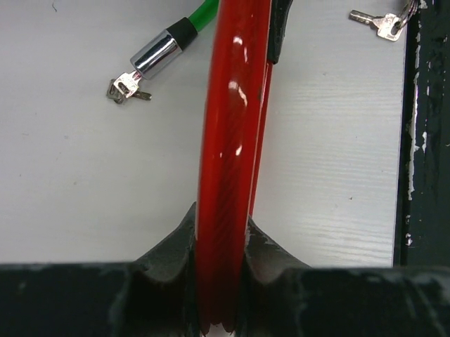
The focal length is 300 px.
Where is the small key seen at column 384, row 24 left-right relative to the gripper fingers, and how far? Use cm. right by 12.7 cm
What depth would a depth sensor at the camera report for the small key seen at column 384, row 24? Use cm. around 23.0 cm
